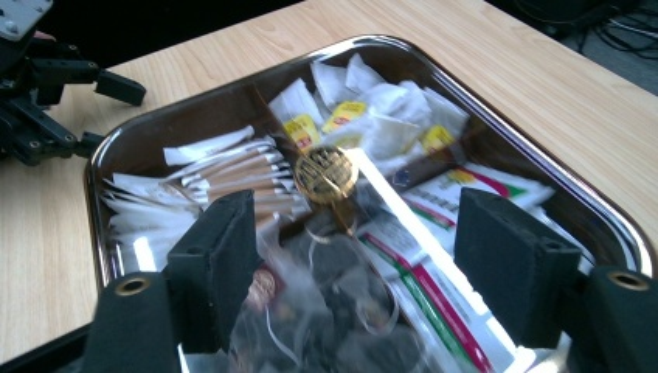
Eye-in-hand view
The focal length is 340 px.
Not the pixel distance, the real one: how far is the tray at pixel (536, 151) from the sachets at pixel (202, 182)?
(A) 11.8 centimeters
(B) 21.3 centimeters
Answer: B
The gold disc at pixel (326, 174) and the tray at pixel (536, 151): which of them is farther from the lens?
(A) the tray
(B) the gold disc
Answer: A
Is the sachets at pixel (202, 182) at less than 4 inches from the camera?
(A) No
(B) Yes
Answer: A
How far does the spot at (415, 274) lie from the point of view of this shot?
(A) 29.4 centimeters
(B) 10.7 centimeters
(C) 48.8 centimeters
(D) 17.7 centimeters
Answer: D
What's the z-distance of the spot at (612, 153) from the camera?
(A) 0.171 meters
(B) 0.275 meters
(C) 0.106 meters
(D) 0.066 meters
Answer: B
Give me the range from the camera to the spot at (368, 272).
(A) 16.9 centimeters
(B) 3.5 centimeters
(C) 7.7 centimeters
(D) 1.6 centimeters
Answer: A
